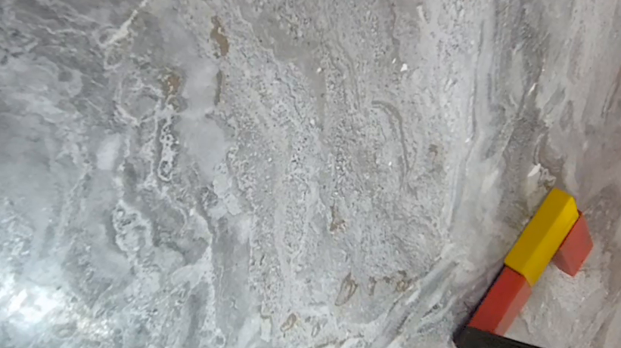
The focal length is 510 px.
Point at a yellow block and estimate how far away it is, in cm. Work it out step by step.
Pixel: (557, 217)
Edge pixels: (519, 273), (570, 195)
Size in pixels = sqrt((570 - 519)**2 + (273 - 195)**2) = 93 px
Real size ~ 5.8 cm
Distance from the camera = focal length * real size / size in pixels = 510 * 5.8 / 93 = 31.8 cm
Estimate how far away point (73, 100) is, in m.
0.134
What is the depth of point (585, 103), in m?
0.324
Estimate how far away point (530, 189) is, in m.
0.320
